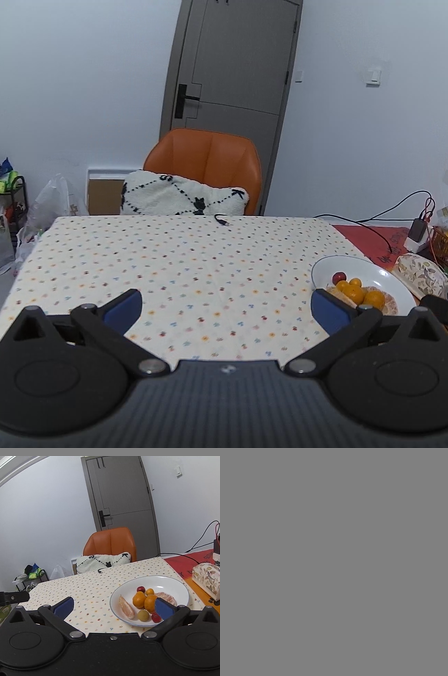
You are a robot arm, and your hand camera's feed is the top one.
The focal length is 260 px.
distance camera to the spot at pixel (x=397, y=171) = 0.90 meters
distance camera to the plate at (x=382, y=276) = 0.41 meters
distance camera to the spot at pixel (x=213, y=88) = 1.55 meters
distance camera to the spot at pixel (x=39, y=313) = 0.07 meters
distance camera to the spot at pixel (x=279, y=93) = 1.69 meters
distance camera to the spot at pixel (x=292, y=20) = 1.43 meters
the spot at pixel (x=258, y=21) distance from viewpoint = 1.38 meters
